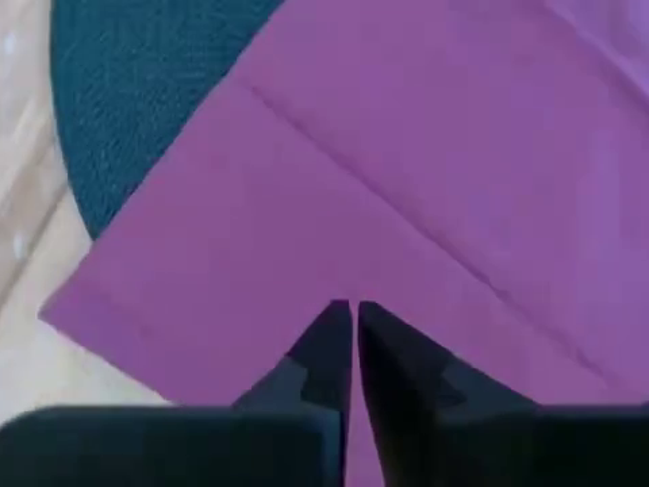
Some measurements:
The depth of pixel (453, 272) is 18.9 centimetres.
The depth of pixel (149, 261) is 16.6 centimetres.
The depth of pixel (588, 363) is 20.1 centimetres.
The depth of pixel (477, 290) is 19.1 centimetres.
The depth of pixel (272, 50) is 17.6 centimetres.
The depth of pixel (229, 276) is 17.1 centimetres.
